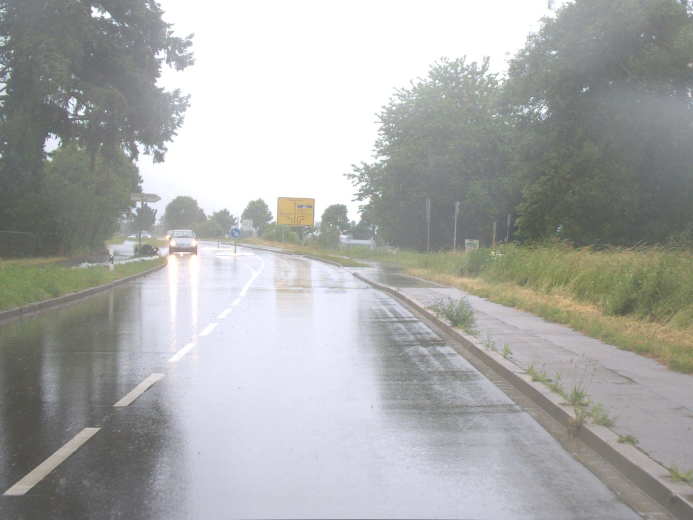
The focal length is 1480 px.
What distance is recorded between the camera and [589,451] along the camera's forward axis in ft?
36.2

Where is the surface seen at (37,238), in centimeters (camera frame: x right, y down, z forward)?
(-1224, -82, 5870)

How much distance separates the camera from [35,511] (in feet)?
27.1

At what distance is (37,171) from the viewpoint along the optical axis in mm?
58404

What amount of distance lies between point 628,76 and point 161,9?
23379 mm

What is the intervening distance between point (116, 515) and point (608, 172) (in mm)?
60533

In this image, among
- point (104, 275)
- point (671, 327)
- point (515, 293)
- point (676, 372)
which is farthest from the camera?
point (104, 275)

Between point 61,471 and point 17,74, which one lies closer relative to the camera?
point 61,471

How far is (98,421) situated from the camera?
39.7 feet

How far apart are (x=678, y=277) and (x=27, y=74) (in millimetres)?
40374

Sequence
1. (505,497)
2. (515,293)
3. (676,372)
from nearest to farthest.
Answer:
(505,497) → (676,372) → (515,293)

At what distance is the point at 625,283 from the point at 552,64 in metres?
46.7

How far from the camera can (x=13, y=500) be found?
338 inches

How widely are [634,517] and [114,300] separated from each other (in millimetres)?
31656

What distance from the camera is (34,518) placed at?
319 inches

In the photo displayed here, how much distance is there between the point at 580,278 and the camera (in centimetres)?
2989

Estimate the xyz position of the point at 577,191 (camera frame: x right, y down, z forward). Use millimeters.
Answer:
(11132, -3271, 71570)

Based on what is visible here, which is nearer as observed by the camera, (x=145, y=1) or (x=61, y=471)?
(x=61, y=471)

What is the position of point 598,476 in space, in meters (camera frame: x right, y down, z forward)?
(1.64, 1.40, 9.65)

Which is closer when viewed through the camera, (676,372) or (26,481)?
(26,481)

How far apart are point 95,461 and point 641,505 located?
361cm

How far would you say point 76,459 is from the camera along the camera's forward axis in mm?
10139

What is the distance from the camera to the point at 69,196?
6225 cm
